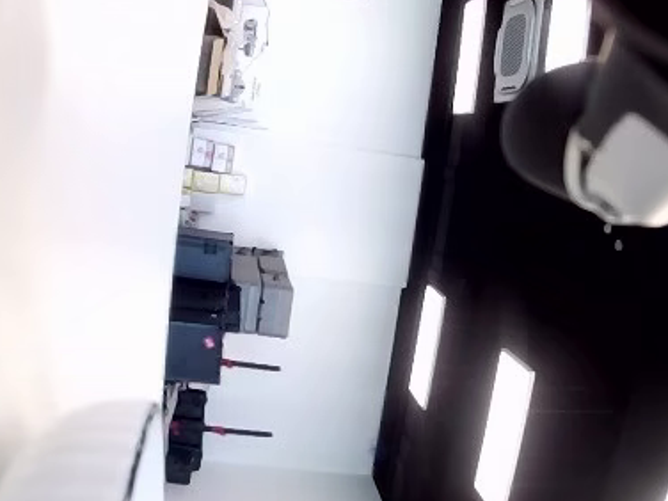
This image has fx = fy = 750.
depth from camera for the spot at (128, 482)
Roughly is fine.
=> 11 centimeters.
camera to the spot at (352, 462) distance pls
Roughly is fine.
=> 403 centimeters.
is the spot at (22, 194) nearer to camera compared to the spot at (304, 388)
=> Yes.
